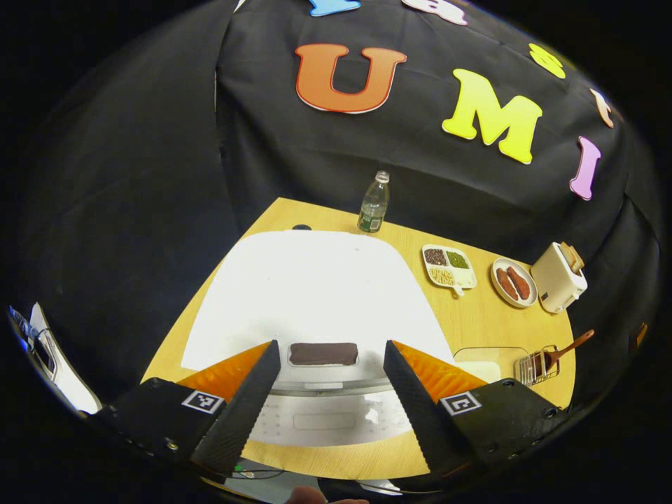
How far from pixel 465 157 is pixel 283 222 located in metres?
0.575

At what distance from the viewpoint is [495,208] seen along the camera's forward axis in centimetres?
60.9

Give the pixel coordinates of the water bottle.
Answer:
(374, 204)

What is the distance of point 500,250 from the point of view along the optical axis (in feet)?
2.329

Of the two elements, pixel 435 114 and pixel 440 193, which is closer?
pixel 435 114

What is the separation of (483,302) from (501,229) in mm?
415

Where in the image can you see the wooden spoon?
(582, 339)

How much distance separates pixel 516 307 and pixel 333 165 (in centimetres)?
69.0

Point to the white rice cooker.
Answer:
(314, 295)

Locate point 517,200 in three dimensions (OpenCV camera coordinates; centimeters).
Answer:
(63.2, -20.7, 56.9)

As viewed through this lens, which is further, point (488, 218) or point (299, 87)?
point (488, 218)

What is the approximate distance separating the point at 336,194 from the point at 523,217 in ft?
2.281

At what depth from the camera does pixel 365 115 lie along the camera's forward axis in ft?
1.685

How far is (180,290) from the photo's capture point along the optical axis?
676 mm

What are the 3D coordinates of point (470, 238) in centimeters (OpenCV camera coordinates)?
(49.4, -5.8, 71.3)

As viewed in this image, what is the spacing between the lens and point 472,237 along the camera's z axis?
70.8 centimetres

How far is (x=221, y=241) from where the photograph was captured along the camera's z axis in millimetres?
787

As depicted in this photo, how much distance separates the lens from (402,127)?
20.40 inches

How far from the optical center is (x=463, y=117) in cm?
45.0

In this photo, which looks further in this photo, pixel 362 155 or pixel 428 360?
pixel 362 155
